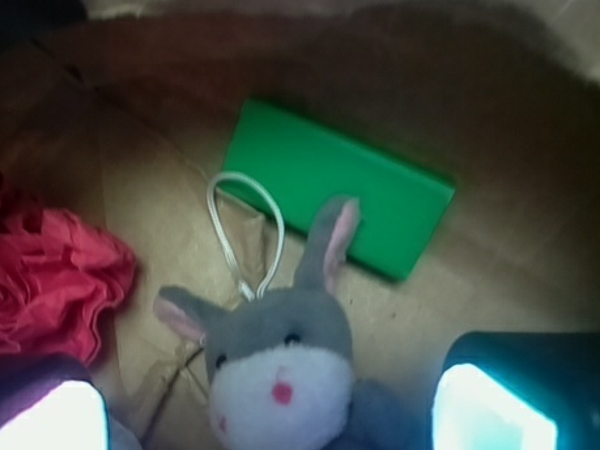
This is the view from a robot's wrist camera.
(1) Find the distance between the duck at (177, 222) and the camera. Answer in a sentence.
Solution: I can't spot any duck.
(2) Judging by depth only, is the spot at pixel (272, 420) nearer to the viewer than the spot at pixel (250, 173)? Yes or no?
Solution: yes
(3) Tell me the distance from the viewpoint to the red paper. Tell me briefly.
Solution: Roughly 10.7 centimeters from the viewpoint.
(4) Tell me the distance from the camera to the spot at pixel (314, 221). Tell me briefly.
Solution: Roughly 10.9 centimeters.
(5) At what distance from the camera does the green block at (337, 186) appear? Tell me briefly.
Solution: Depth: 11.5 centimeters.
